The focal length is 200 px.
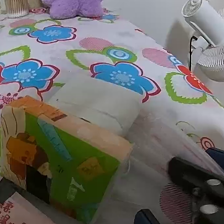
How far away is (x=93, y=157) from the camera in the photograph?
9.2 centimetres

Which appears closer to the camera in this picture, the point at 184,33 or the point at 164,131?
the point at 164,131

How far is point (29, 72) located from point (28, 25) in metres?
0.198

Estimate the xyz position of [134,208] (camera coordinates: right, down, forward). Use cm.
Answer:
(1.7, 6.3, 12.5)

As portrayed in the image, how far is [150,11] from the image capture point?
633mm

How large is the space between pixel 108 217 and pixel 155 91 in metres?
0.154

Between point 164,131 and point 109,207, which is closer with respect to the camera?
point 109,207

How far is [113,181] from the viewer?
0.310 feet

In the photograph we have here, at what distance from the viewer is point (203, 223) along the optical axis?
66 millimetres

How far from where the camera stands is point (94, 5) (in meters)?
0.410

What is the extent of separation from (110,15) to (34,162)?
44.4 cm

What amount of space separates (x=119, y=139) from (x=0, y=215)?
0.278 ft

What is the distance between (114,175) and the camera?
9.3 cm

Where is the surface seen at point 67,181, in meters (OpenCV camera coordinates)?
(-0.023, 0.036, 0.100)

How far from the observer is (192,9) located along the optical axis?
0.530 m

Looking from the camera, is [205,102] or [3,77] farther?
[205,102]

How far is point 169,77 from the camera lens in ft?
0.864

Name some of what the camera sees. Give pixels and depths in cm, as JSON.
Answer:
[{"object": "white soft pouch", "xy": [99, 106], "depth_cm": 15.5}, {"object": "cotton-swab jar", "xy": [16, 2], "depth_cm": 39.0}]
